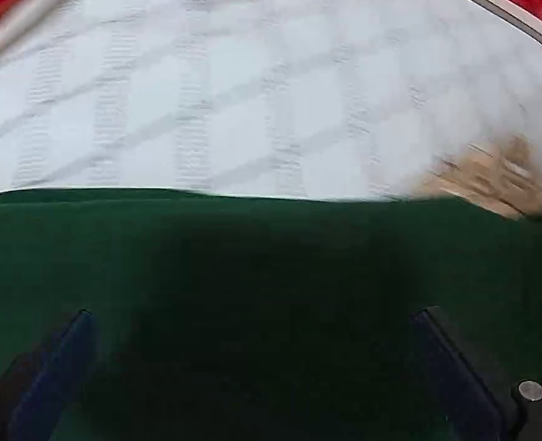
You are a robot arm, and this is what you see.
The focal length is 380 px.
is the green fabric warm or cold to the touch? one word Unknown
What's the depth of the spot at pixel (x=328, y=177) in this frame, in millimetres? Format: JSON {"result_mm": 247}
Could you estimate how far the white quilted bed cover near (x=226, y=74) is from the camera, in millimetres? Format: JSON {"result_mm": 264}
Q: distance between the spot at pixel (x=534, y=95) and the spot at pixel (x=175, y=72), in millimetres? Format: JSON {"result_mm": 335}
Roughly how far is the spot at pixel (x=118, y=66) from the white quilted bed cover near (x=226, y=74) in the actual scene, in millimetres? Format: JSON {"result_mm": 83}
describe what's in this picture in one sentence A blurry close-up of dark green fabric lying over a white textured cloth, with a tan patch at the right, bits of red at the top corners, and dark gripper fingers at the lower edges.
